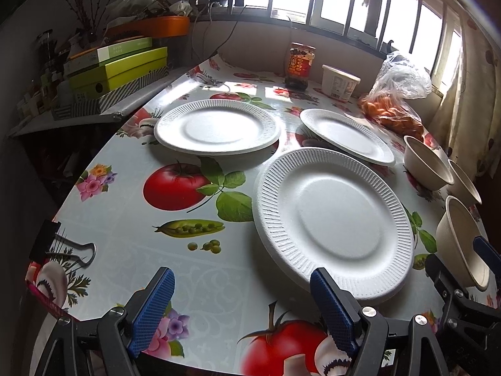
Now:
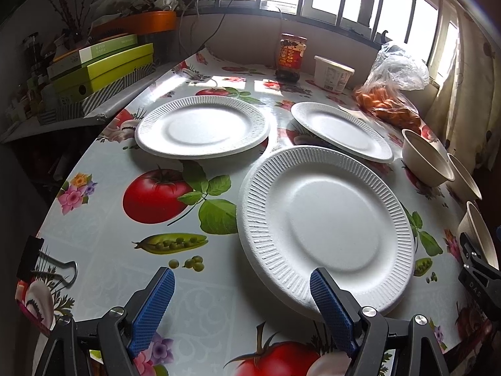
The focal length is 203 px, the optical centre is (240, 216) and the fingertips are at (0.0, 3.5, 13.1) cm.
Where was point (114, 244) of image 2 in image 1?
[133, 228]
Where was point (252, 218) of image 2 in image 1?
[266, 208]
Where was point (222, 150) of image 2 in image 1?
[236, 148]
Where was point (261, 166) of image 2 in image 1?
[273, 164]
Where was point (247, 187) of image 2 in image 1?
[261, 182]
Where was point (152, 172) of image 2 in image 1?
[172, 165]
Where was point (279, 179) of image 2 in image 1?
[289, 176]
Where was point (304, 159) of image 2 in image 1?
[311, 159]
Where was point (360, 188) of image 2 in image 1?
[363, 187]
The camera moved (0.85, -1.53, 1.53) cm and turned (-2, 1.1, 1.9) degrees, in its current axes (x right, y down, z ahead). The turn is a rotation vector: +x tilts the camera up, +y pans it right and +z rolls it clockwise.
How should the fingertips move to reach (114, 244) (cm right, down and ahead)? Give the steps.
Match in image 1: (133, 228)
Lens distortion: too large to triangulate
Depth ≈ 14.2 cm
Right of the camera ≈ -10.3 cm
Down from the camera ≈ 2.3 cm
Offset = (right, down, depth) − fingertips = (-10.3, 2.3, 14.2) − (0.0, 3.5, 13.1) = (-10.3, -1.2, 1.1) cm
Between the fingers? no
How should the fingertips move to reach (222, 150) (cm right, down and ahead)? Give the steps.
Match in image 1: (236, 148)
Lens distortion: small
Corrected for the turn = (236, 148) rotated by (2, -1.1, -1.9) degrees = (230, 140)
Disparity in y = 140 − 150 = -10 px
Pixels from centre = 140 − 216 = -76 px
Depth = (focal length × move down − pixels from centre × move ahead) / disparity = (203 × (-1.53) − (-76) × 1.53) / (-10) = (-310.59 − (-116.28)) / (-10) = -194.31 / (-10) = 19.4 cm
Right of the camera ≈ -1.8 cm
Down from the camera ≈ -6.6 cm
Offset = (right, down, depth) − fingertips = (-1.8, -6.6, 19.4) − (0.0, 3.5, 13.1) = (-1.8, -10.1, 6.3) cm
Between the fingers? no
